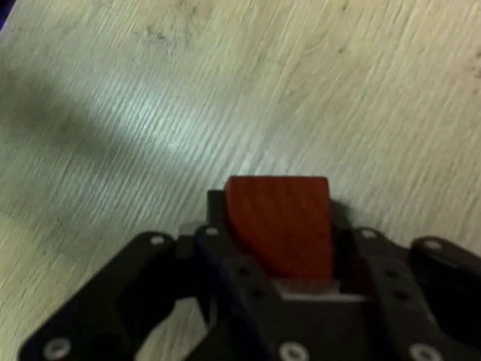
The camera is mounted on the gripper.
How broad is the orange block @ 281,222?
A gripper closing on the orange block @ 281,222 needs an opening of about 3.8 cm.

